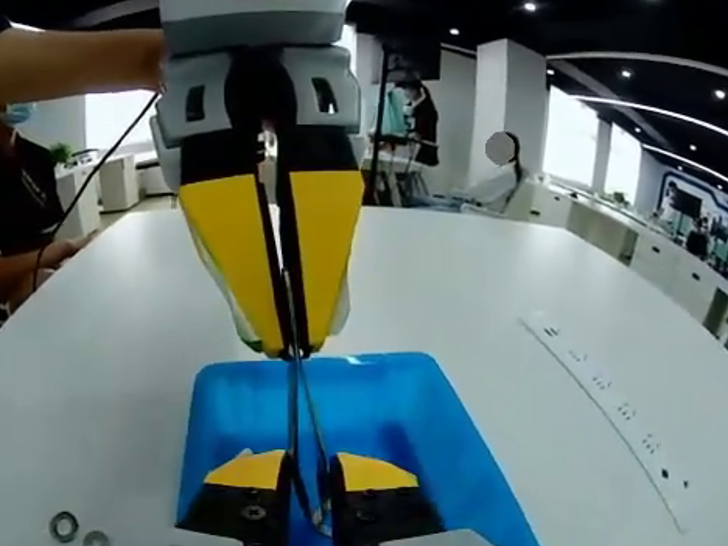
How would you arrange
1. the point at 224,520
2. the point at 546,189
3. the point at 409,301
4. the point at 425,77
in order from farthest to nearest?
1. the point at 546,189
2. the point at 425,77
3. the point at 409,301
4. the point at 224,520

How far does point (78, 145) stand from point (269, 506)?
5168 millimetres

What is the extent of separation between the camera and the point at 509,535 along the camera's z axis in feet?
0.287

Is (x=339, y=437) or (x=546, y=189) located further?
(x=546, y=189)

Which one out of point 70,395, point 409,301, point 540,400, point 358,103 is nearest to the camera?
point 358,103

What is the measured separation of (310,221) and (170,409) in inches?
6.62

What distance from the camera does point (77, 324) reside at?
0.219 meters

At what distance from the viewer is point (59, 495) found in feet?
0.280

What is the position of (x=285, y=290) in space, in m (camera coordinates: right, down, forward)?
(-0.019, 0.004, 0.078)

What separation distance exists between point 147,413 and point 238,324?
0.506 ft

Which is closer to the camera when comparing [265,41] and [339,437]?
[265,41]

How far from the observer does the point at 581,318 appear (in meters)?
0.360

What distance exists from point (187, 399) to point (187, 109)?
17.3cm

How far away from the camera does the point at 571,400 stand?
0.726 feet

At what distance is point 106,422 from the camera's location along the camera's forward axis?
0.142 metres

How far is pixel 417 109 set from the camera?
1.765m

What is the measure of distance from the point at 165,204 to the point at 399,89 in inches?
120.41

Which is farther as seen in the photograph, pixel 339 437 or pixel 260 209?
pixel 339 437

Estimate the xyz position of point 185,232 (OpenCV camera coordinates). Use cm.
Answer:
(-27.7, -7.0, 46.2)

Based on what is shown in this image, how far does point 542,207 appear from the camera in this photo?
2.954 meters

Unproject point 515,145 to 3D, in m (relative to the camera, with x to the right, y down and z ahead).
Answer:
(0.957, -0.795, 1.780)

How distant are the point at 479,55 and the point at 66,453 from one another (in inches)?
195.96

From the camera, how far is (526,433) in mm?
189
